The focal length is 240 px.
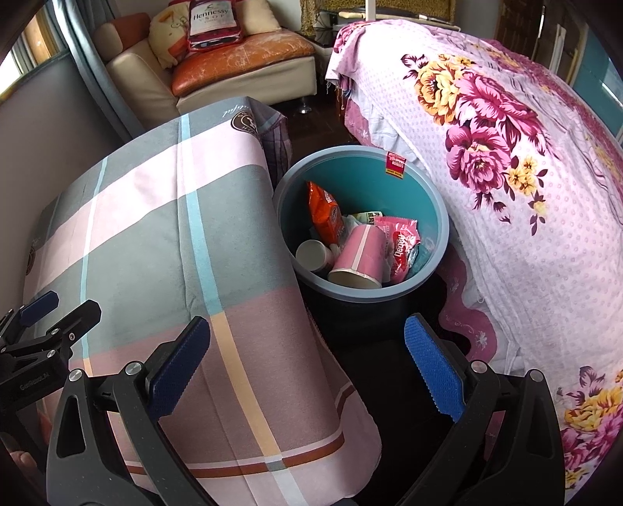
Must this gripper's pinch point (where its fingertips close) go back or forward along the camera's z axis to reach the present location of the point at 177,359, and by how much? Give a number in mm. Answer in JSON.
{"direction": "back", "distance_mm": 55}

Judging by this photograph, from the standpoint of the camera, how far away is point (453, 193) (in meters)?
0.347

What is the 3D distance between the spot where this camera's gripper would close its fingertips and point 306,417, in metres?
0.096

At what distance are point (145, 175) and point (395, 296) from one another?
1.279 ft

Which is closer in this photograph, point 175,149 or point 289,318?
point 289,318

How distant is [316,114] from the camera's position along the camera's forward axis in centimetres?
112.0

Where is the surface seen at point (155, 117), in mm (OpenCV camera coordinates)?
(-660, -579, 763)

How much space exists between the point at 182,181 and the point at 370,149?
278 mm

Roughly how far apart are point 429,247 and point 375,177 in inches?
5.79

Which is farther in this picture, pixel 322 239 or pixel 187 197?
pixel 322 239

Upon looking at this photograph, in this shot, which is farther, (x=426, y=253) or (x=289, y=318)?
(x=426, y=253)

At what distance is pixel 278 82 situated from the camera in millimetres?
865

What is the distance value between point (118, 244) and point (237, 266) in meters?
0.192

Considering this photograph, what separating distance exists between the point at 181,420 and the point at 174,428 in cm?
1.4

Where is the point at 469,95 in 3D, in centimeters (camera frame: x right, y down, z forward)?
(24.2, -23.2, 24.0)

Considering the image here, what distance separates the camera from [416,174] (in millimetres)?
316

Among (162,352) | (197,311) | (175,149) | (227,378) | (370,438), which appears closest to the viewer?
(162,352)

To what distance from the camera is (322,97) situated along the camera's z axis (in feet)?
3.867

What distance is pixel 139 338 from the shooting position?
0.189 meters

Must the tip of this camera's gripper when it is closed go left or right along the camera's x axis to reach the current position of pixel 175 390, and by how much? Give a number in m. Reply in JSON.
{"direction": "left", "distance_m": 0.050}

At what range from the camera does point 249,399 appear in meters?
0.161

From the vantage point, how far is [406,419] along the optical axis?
0.434 meters

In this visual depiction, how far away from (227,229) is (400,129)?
15.94 inches

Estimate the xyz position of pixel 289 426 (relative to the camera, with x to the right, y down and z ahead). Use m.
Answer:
(-0.015, 0.137, 0.150)

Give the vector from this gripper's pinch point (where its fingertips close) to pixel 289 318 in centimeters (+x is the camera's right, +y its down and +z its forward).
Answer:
(-1.6, 1.9, 6.2)

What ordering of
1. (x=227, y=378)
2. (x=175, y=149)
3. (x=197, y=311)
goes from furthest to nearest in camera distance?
(x=175, y=149), (x=197, y=311), (x=227, y=378)

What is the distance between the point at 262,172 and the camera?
0.273 meters
